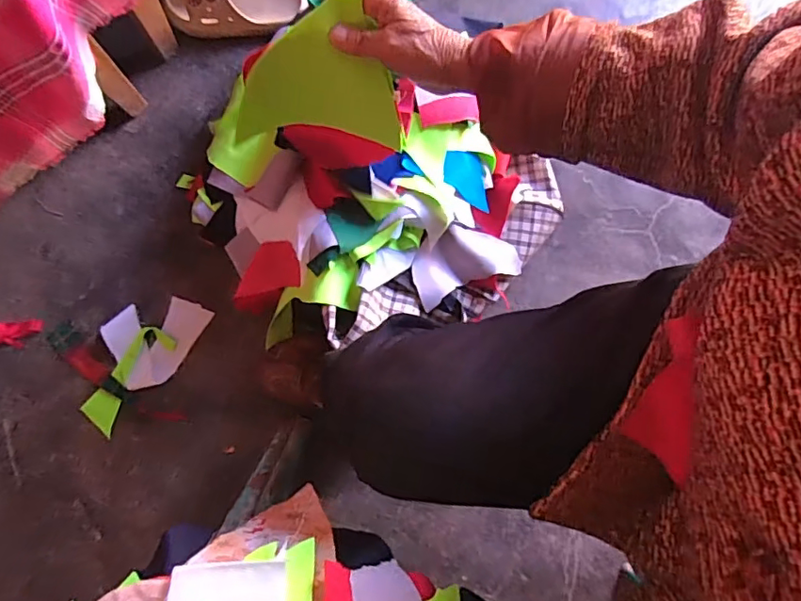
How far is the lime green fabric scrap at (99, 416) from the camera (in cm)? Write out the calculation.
Opposite edges: (80, 407), (110, 438)
Physical span ≈ 6.0 cm
Span in pixels = √((110 − 80)² + (438 − 407)²) = 43 px
Focal length ≈ 540 px
Distance = focal length × physical span ÷ span in pixels = 540 × 6.0 ÷ 43 = 75.3 cm
